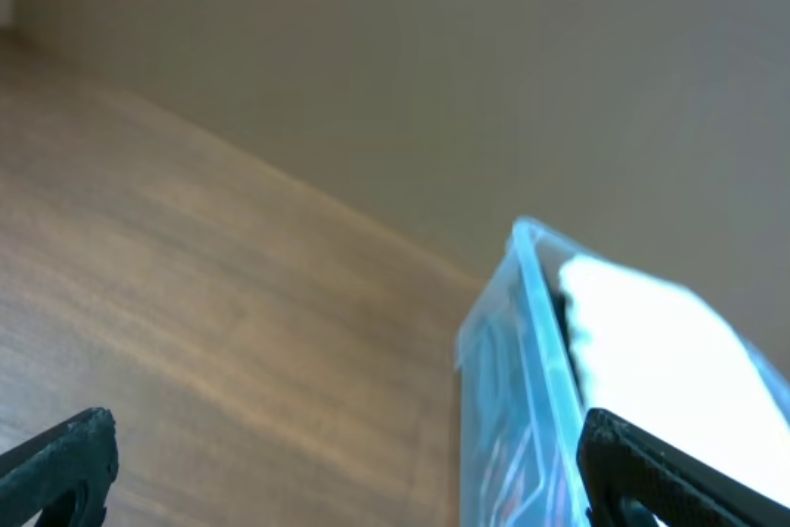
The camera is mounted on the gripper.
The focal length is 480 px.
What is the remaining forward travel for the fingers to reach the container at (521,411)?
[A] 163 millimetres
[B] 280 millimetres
A
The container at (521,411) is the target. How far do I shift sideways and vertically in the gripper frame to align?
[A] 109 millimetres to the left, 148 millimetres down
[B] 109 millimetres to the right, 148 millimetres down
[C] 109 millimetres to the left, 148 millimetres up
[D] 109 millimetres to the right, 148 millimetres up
B
